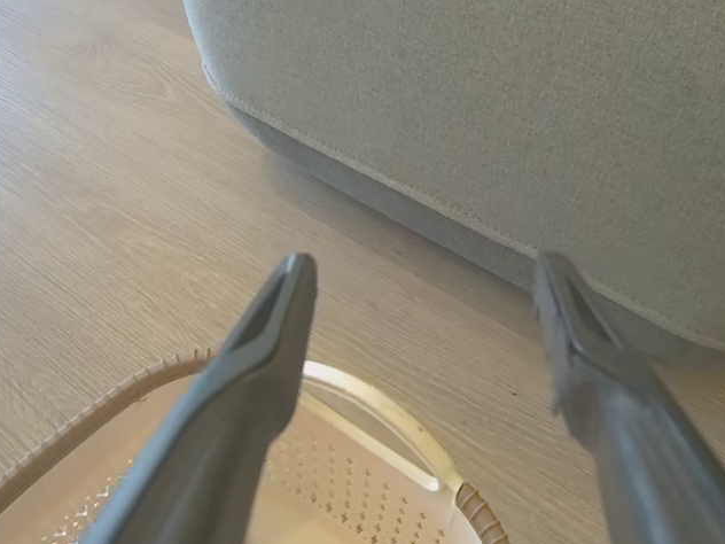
the grey seat near 607,70 depth from viewpoint (m): 0.280
the spot at 494,17 distance from viewpoint (m): 0.303
foreground pick, the spot at 184,230 vs the spot at 586,484: spot at 586,484
